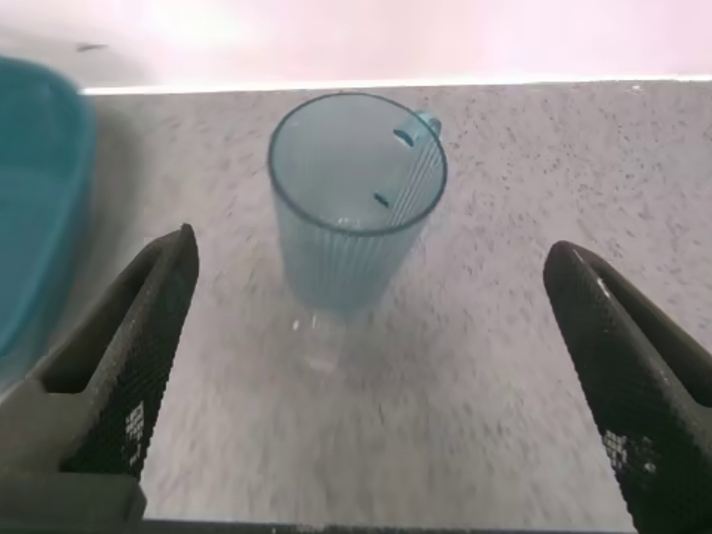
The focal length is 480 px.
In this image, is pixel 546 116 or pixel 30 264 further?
pixel 546 116

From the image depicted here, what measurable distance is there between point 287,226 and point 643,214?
0.289 m

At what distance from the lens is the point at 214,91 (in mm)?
379

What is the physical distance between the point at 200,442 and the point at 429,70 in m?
0.328

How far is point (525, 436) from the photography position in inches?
11.16

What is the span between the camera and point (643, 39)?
0.407m

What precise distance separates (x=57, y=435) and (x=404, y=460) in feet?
0.752

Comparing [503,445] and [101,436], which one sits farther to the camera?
[503,445]

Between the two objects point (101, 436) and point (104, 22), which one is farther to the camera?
point (104, 22)

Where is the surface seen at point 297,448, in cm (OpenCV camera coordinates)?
(-3.3, 10.1, 26.3)

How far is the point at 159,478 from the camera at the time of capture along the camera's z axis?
24.7cm

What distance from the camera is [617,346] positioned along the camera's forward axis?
9.5 centimetres

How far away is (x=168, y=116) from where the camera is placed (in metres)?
0.362

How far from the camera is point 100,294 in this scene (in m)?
0.290

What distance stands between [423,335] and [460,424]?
0.186 ft

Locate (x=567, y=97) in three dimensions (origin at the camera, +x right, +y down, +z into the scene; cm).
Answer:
(18.2, -14.7, 42.5)

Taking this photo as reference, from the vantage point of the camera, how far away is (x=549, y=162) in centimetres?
38.7

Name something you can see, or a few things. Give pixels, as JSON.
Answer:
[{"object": "cup", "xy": [353, 200]}]
